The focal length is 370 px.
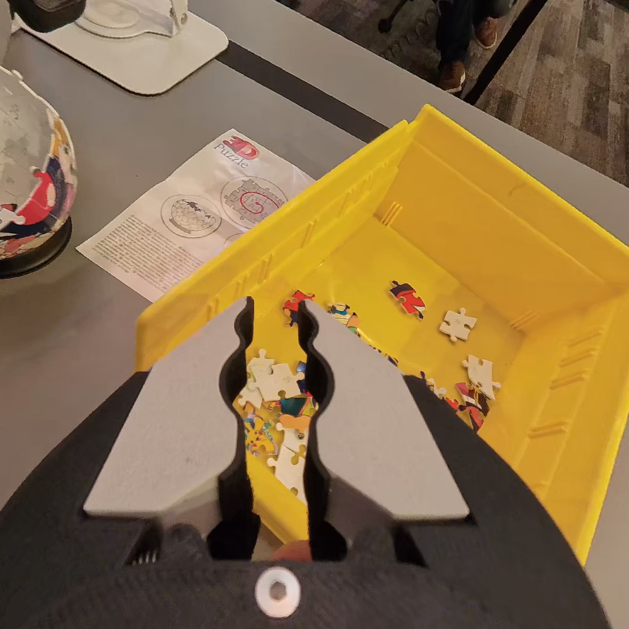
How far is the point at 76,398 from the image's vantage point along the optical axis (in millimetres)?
221

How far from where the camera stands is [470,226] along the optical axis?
34.0cm

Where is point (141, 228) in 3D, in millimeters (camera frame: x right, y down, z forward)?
(-147, -70, 299)

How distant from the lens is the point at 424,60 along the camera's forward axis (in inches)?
82.58

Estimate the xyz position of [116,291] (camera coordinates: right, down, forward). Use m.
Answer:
(-0.152, -0.016, 0.265)

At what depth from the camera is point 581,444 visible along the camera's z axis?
0.214 m

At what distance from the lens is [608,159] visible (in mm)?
2185

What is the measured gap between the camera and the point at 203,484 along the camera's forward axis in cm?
6.3

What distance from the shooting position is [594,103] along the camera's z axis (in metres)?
2.478

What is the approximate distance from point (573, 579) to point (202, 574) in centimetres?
5.5

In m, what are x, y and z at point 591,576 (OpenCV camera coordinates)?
(0.193, 0.188, 0.273)

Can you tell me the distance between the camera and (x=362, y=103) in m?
0.481

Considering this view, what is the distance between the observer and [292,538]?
18.5 centimetres

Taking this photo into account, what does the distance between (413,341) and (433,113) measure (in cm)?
17.8
